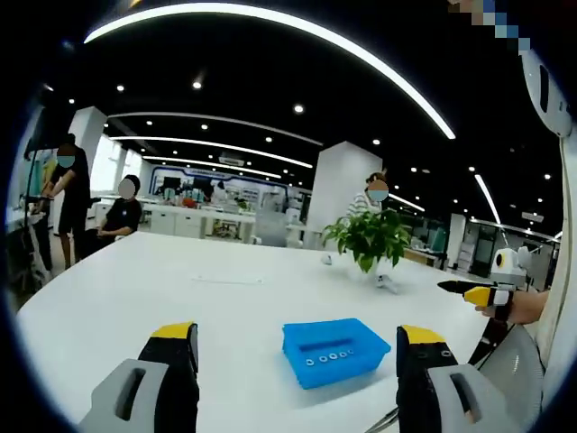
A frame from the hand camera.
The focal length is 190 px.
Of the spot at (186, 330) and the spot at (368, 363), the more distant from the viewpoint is the spot at (368, 363).
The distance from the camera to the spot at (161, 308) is 32 centimeters.
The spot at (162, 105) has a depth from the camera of 227 centimeters.
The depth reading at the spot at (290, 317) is 44 centimeters.
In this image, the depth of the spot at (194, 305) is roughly 38 centimeters.
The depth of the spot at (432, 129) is 209 centimeters.
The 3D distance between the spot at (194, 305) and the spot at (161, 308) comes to 8 centimeters.
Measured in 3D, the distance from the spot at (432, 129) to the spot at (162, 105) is 473 centimeters.
